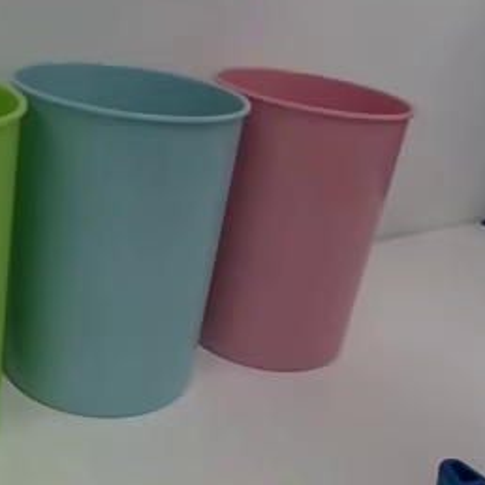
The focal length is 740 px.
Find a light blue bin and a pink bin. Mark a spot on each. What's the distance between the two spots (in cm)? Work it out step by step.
Light blue bin: pixel (117, 211), depth ≈ 46.0 cm
Pink bin: pixel (309, 190), depth ≈ 55.7 cm
Offset across the image ≈ 14.0 cm
Depth offset = 55.7 - 46.0 = 9.7 cm
Total distance = √(offset across the image² + depth offset²) = √(14.0² + 9.7²) = 17.0 cm
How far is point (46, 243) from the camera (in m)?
0.480
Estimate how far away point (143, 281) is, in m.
0.487
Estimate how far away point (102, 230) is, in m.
0.465
